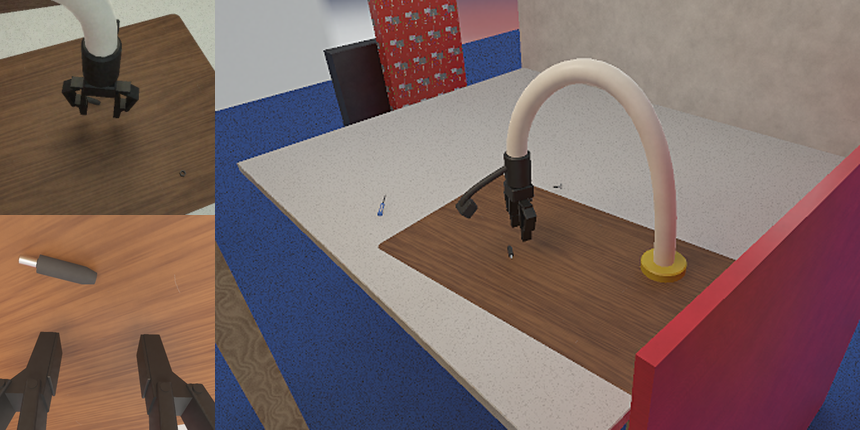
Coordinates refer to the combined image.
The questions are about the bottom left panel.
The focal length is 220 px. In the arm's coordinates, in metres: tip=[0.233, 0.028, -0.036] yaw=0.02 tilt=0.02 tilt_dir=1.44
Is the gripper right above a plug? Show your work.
Plug: pixel (60, 269)
Going straight down, the gripper lands at: (100, 312)
Offset right in the image: about -0.023 m
Offset up in the image: about 0.038 m
Image right, in the arm's axes = (cos(yaw), sin(yaw)) = (cos(0.02), sin(0.02)) = (1.000, 0.020)
Image up, in the arm's axes = (-sin(yaw), cos(yaw)) = (-0.020, 1.000)
Move = offset right * image right + offset up * image up = -0.023 * (1.000, 0.020) + 0.038 * (-0.020, 1.000) = (-0.024, 0.038) m
New position = tip + move = (0.233, 0.028) + (-0.024, 0.038) = (0.209, 0.066) m
Distance to move = sqrt((-0.024)^2 + 0.038^2) = 0.045 m
Lined up (within 0.02 m)? 0.045 >= 0.02, so no
